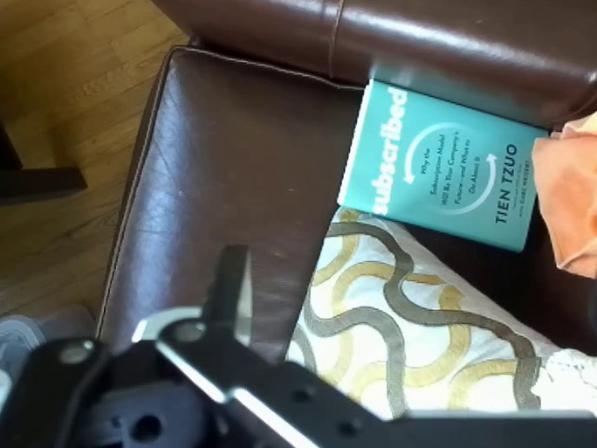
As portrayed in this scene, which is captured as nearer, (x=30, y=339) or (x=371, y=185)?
(x=371, y=185)

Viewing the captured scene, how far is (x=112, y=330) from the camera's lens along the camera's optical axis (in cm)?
90.6

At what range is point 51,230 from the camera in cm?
137.5

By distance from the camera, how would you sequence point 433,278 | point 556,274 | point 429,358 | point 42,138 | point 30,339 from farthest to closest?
1. point 42,138
2. point 30,339
3. point 556,274
4. point 433,278
5. point 429,358

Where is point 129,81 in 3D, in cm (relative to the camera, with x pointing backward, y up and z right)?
(-131.1, 29.4, -34.9)

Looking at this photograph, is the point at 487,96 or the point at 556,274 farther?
the point at 556,274

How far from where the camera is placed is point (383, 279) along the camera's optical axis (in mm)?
715

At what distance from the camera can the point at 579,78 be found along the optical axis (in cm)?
62.6

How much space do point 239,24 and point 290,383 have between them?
67.3 cm

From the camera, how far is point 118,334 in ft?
2.961

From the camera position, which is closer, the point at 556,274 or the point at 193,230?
the point at 556,274

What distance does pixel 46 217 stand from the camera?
1.373m

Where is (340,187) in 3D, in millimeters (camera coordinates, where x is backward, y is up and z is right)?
(-790, 46, 52)

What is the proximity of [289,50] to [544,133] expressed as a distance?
0.334m

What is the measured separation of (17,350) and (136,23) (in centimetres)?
67.4

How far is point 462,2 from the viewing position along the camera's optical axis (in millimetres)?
618

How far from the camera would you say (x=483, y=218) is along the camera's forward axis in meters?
0.800

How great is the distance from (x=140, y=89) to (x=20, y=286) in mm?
507

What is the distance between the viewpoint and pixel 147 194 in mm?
864

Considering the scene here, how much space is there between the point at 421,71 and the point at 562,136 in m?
0.173

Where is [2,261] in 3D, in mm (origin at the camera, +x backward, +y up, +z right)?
(-1398, -81, -646)

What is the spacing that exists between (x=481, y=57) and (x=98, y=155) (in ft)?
3.041

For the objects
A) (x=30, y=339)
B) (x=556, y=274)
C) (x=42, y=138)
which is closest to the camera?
(x=556, y=274)
